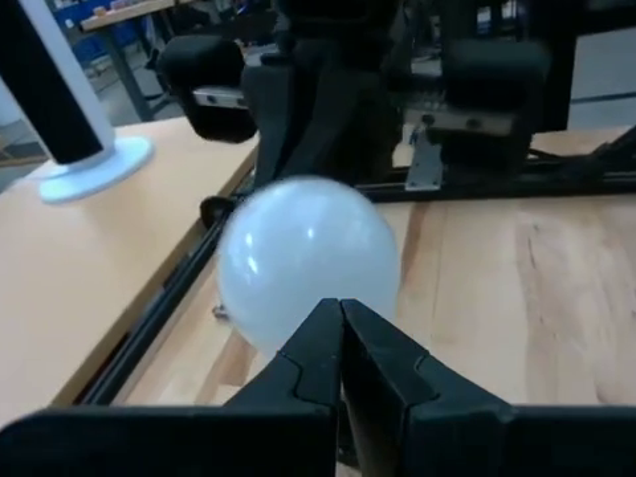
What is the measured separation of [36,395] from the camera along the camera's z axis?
0.50 metres

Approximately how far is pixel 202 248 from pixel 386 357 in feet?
2.00

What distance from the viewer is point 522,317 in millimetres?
438

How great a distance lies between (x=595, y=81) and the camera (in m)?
2.24

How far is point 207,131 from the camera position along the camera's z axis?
256 mm

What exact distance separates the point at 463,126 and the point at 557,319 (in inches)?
12.44

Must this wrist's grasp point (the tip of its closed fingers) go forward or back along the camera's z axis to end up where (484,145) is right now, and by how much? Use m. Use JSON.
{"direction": "forward", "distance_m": 0.094}

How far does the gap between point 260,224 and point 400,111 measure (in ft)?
0.33

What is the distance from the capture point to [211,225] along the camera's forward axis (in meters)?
0.70

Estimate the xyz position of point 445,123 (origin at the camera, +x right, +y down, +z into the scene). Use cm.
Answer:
(5.7, -5.2, 19.6)

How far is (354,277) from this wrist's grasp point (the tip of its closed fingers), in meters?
0.02

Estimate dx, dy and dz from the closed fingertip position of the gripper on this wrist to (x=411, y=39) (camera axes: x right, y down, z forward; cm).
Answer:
(4.1, -12.0, 10.7)

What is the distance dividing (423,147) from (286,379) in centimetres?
67.9

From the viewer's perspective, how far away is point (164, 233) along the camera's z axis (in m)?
0.73

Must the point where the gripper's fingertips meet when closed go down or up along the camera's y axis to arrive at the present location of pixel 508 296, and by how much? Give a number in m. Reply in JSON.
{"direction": "down", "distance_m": 0.041}

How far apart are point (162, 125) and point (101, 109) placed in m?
0.25

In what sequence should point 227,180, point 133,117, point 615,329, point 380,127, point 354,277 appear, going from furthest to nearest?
1. point 133,117
2. point 227,180
3. point 615,329
4. point 380,127
5. point 354,277

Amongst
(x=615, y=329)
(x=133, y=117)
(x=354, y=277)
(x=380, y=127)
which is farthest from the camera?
(x=133, y=117)

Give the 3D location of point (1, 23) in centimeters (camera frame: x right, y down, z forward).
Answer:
(-59.7, -40.7, 78.1)

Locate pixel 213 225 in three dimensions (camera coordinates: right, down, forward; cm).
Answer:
(-17.0, -2.0, 69.4)

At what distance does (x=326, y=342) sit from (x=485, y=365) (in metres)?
0.38

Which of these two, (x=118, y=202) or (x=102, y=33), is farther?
(x=102, y=33)

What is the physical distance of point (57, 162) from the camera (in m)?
0.97

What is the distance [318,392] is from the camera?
6.0 centimetres

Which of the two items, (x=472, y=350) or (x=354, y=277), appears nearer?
(x=354, y=277)

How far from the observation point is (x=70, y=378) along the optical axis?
0.51m

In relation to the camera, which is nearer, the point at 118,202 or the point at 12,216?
the point at 118,202
